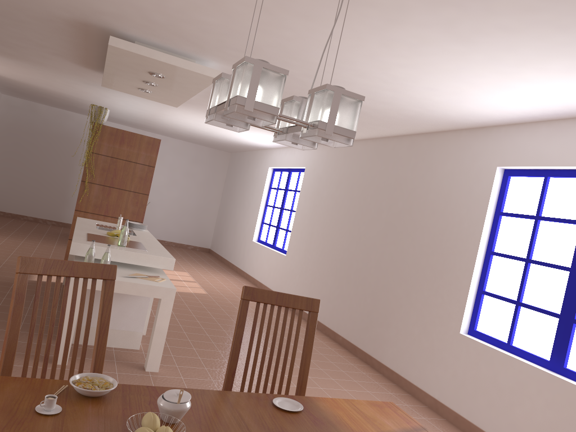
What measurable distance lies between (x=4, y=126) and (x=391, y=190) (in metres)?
8.69

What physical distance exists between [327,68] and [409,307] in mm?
2462

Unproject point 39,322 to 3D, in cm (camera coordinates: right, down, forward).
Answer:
(-215, 91, 430)

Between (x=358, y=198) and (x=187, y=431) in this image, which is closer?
(x=187, y=431)

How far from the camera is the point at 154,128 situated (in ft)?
34.4

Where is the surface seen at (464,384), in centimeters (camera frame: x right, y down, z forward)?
(143, 136, 404)

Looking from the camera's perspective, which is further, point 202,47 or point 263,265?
point 263,265

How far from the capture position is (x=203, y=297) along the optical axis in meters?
6.81

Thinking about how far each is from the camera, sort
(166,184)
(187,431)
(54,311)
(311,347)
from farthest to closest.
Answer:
1. (166,184)
2. (311,347)
3. (54,311)
4. (187,431)

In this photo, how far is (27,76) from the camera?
7282mm

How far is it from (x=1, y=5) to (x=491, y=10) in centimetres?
369

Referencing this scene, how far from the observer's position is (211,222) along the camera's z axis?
12184mm

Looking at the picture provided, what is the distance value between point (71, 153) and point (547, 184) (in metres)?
9.82

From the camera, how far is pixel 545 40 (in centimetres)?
247

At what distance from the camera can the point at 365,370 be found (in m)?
5.02

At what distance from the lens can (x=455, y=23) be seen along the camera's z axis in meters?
2.50

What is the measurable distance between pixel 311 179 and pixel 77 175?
6075mm

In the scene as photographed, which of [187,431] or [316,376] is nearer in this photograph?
[187,431]

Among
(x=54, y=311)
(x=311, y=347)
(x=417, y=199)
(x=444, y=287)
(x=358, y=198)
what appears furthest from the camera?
(x=358, y=198)

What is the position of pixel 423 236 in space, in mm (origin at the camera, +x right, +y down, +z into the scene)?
(1327, 201, 4874)

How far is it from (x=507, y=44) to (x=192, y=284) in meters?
5.96

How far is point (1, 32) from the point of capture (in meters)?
4.89

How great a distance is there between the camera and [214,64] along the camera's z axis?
14.1 feet
